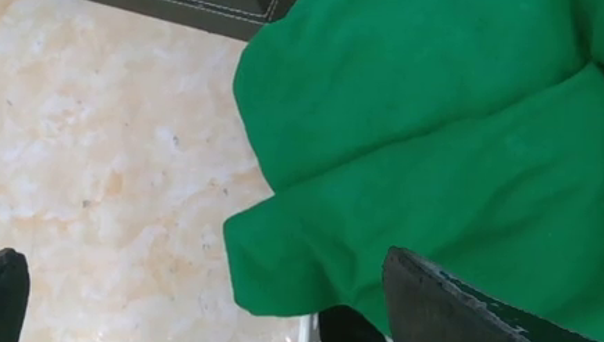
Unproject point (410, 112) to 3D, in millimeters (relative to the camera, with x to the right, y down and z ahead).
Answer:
(46, -25, 272)

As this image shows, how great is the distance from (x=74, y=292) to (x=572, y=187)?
339 mm

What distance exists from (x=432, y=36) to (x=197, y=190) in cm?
21.9

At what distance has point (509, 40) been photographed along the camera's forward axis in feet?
0.87

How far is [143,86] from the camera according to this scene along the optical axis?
0.45m

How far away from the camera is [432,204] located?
0.872 ft

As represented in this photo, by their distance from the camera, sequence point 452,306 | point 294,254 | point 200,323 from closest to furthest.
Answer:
point 452,306 → point 294,254 → point 200,323

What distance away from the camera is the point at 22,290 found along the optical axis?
0.14m

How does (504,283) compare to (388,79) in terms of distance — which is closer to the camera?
(504,283)

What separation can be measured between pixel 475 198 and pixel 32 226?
0.34 metres

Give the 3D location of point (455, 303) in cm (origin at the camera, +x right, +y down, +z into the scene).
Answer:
(2.7, 2.4, 11.1)

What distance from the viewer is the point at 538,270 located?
0.24m

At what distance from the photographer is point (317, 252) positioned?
29.9 cm

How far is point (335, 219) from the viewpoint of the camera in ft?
0.94

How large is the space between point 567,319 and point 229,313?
228 mm

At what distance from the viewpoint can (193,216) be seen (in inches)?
16.66

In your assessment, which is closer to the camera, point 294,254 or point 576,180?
point 576,180

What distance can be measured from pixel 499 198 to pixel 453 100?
0.150 feet

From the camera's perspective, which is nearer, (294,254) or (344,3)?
(344,3)

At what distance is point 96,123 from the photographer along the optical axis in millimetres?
454

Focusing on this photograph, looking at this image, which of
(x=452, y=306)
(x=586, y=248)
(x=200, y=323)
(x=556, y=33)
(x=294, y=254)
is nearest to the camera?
(x=452, y=306)

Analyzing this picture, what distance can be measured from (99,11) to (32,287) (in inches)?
8.97

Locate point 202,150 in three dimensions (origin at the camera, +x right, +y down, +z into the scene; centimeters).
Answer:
(-7.3, -1.5, 43.3)
